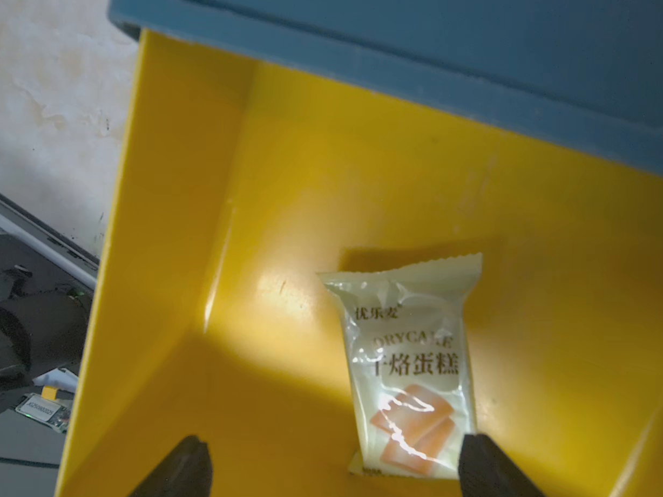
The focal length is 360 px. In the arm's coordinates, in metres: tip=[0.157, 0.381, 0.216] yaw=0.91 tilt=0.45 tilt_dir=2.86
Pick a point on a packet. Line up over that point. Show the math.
Packet: pixel (400, 308)
Going straight down, the gripper lands at: (370, 370)
Error right in the picture ≈ 0.010 m
Error up in the picture ≈ 0.023 m
Picture right, in the arm's axes = (cos(yaw), sin(yaw)) = (cos(0.91), sin(0.91)) = (0.614, 0.790)
Picture up, in the arm's axes = (-sin(yaw), cos(yaw)) = (-0.790, 0.614)
Move = error right × picture right + error up × picture up = 0.010 × (0.614, 0.790) + 0.023 × (-0.790, 0.614) = (-0.012, 0.022) m
New position = tip + move = (0.157, 0.381) + (-0.012, 0.022) = (0.145, 0.403) m
Distance to move = √((-0.012)² + 0.022²) = 0.025 m
Already lined up (within 0.02 m)? 0.025 ≥ 0.02, so no
